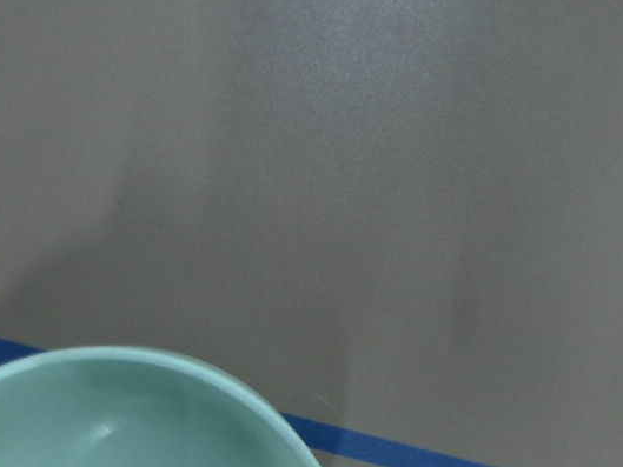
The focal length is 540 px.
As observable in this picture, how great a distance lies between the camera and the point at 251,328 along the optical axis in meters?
0.20

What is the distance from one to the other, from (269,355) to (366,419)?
0.140 ft

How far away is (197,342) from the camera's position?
196 mm

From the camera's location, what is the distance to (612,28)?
0.21m

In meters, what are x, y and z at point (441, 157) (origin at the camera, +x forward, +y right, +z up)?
(0.202, 0.048, 0.028)

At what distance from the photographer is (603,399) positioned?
0.680ft

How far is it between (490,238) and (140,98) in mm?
138

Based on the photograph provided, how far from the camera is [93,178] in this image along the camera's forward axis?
19.2 cm

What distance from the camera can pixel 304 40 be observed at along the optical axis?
19.7 centimetres

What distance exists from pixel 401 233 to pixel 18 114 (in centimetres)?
14.5

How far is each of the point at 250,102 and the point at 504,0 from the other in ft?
0.33

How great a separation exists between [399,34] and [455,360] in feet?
0.40

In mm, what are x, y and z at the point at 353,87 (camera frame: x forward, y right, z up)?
(199, 15, 54)

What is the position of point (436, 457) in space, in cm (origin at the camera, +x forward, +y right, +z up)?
(20.3, 4.6, -8.2)

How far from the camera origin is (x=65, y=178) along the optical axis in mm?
191

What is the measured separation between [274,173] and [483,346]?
0.327ft

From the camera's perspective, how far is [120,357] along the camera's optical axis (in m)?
0.15

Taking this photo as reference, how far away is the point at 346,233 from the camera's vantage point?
19.9 cm
